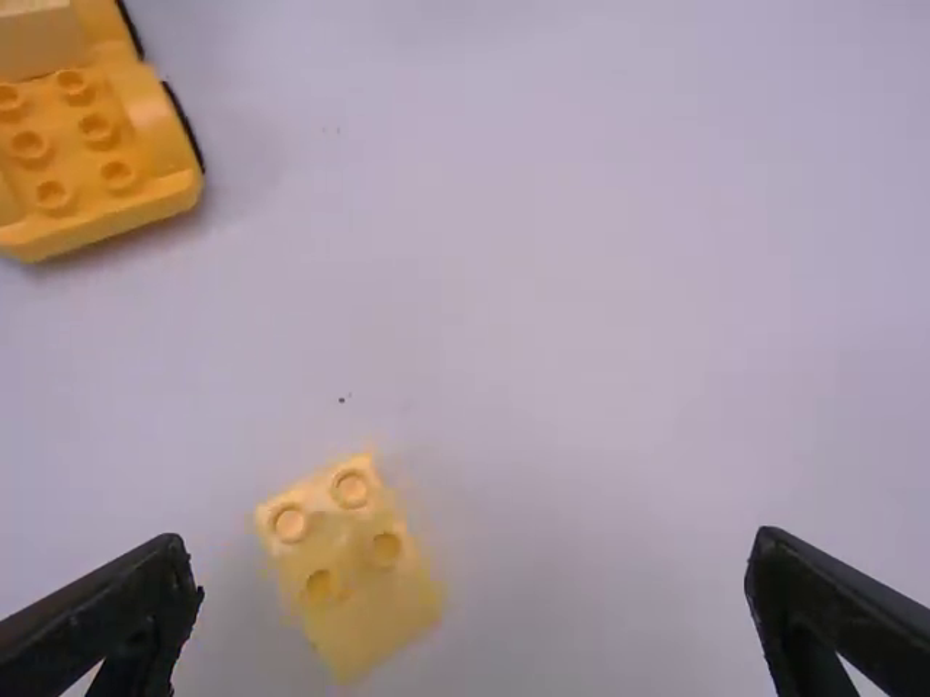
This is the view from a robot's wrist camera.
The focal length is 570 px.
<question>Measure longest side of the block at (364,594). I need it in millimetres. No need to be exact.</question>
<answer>45 millimeters</answer>
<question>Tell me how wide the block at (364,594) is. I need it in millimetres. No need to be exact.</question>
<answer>32 millimeters</answer>
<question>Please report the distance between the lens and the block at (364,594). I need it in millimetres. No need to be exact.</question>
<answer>131 millimeters</answer>
